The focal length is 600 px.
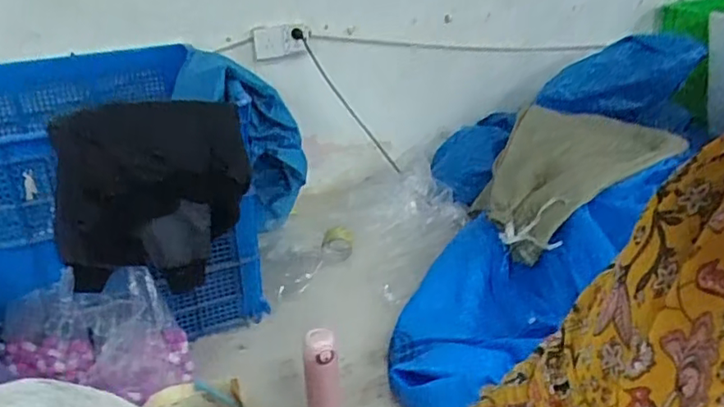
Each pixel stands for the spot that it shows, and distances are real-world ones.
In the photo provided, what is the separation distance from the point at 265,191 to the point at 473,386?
28.72 inches

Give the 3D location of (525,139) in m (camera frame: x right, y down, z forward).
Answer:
(0.467, -0.182, 1.706)

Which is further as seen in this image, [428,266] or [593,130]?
[593,130]

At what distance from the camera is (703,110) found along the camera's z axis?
209.3 centimetres

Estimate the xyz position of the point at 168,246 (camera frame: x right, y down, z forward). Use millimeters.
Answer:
(-363, 81, 1121)

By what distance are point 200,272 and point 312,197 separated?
0.803 meters

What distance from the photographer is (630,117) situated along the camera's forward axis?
1861mm

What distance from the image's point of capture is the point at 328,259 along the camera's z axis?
5.221 ft

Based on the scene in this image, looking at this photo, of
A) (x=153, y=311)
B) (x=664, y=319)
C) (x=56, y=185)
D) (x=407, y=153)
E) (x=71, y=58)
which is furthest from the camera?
(x=407, y=153)

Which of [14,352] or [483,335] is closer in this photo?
[14,352]

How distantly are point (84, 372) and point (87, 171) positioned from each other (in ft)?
1.363

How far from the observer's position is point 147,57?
1558mm

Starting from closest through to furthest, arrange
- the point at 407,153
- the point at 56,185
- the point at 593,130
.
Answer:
the point at 56,185, the point at 593,130, the point at 407,153

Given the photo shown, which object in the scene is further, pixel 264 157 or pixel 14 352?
pixel 264 157

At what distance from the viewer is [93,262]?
1129mm

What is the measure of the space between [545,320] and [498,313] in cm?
14.4

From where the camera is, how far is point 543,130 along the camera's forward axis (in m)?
1.707

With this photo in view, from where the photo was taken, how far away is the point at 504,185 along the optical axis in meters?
1.631

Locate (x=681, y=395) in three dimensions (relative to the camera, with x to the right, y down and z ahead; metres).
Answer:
(0.124, 0.075, 0.233)

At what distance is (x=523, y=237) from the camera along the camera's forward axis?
143.4cm

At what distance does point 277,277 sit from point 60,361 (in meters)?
0.533

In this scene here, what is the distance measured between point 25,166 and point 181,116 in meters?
0.275

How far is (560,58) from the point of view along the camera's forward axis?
7.431ft
